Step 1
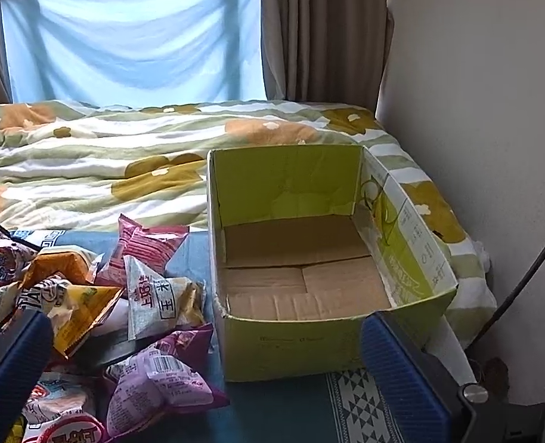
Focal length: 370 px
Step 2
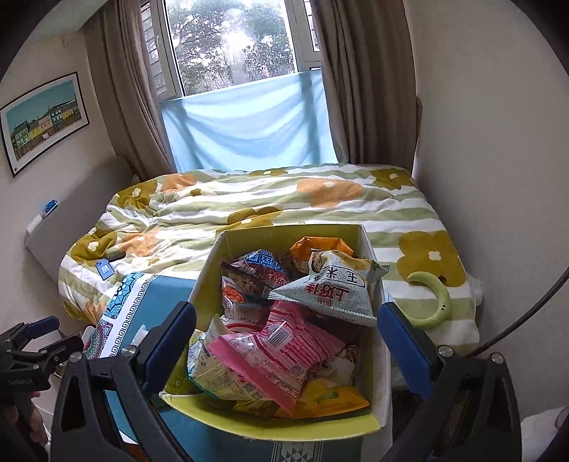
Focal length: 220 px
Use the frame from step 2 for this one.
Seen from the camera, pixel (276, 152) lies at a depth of 140.4 cm.
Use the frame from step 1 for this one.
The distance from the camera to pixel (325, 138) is 114.1 cm.
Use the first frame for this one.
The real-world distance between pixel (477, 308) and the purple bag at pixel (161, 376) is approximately 68.6 cm.
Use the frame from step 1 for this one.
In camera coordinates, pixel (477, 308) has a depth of 69.8 cm.
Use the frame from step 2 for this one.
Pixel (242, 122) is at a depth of 128.9 cm.
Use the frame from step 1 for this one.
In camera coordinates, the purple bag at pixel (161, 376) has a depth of 28.7 cm.
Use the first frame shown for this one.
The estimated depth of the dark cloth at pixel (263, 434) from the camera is 32.2 cm.
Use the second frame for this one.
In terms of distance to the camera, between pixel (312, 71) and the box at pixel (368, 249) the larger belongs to pixel (312, 71).
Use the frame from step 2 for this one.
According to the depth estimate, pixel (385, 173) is 102.4 cm from the camera.
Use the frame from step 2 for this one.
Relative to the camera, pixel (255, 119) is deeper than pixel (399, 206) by 48.1 cm.
